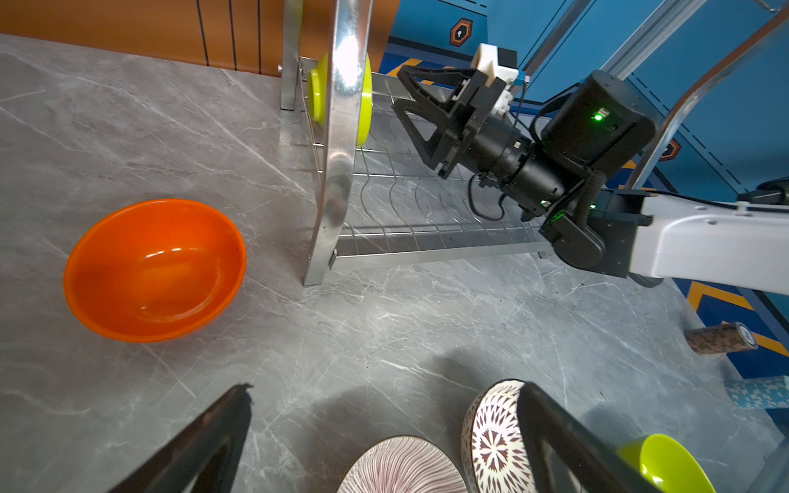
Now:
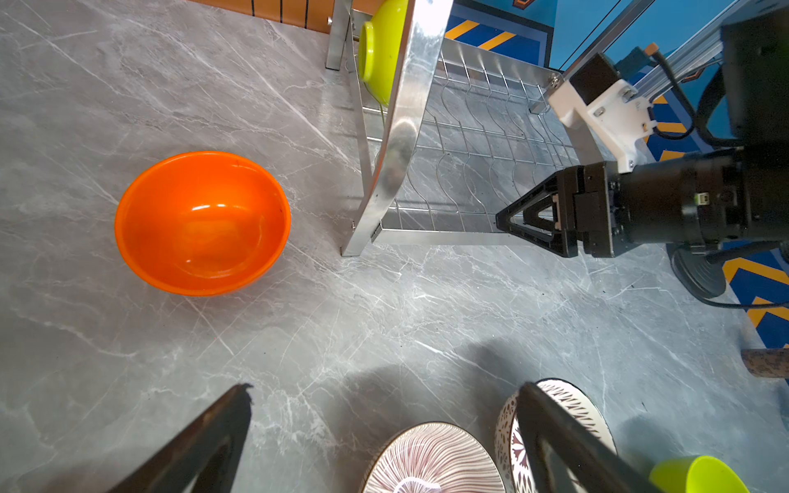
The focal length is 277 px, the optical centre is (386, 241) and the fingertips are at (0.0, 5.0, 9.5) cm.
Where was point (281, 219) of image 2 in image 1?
[237, 256]
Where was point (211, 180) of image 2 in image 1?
[165, 226]
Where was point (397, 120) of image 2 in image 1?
[331, 153]
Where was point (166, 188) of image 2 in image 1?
[118, 238]
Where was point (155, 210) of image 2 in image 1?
[107, 261]
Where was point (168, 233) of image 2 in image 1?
[121, 282]
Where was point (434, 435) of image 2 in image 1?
[400, 450]
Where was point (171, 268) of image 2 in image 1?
[125, 317]
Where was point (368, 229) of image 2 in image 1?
[324, 258]
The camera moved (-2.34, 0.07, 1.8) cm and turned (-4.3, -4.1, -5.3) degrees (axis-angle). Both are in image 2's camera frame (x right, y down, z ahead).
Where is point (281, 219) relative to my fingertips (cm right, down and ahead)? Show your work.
Match in image 1: (237, 256)
Lens distortion: small
With the camera's turn undone = (237, 256) rotated by (4.3, 4.1, 5.3) degrees = (262, 223)
Parallax in x = 262 − 281 = -19 px
Pixels from centre = 262 − 386 = -124 px
Depth = (focal length × move right − pixels from centre × move ahead) / parallax = (277 × (-2.34) − (-124) × 1.8) / (-19) = (-648.18 − (-223.2)) / (-19) = -424.98 / (-19) = 22.4 cm
Right of the camera = (x − centre x) × depth / focal length = (281 − 386) × 22.4 / 277 = -8.5 cm
Down from the camera = (y − centre y) × depth / focal length = (219 − 241) × 22.4 / 277 = -1.8 cm
Offset = (right, down, depth) − fingertips = (-8.5, -1.8, 22.4) − (0.0, 5.0, 9.5) = (-8.5, -6.8, 12.9) cm
If I closed now, would that point be between the fingertips? no
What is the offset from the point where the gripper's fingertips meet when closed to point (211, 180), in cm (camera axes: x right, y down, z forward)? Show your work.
Match in image 1: (165, 226)
Lens distortion: small
With the camera's turn undone = (165, 226) rotated by (4.3, 4.1, 5.3) degrees = (197, 188)
Parallax in x = 197 − 211 = -14 px
Pixels from centre = 197 − 386 = -189 px
Depth = (focal length × move right − pixels from centre × move ahead) / parallax = (277 × (-2.34) − (-189) × 1.8) / (-14) = (-648.18 − (-340.2)) / (-14) = -307.98 / (-14) = 22.0 cm
Right of the camera ≈ -13.9 cm
Down from the camera ≈ -4.6 cm
Offset = (right, down, depth) − fingertips = (-13.9, -4.6, 22.0) − (0.0, 5.0, 9.5) = (-13.9, -9.6, 12.5) cm
If I closed now, would that point be between the fingertips? no
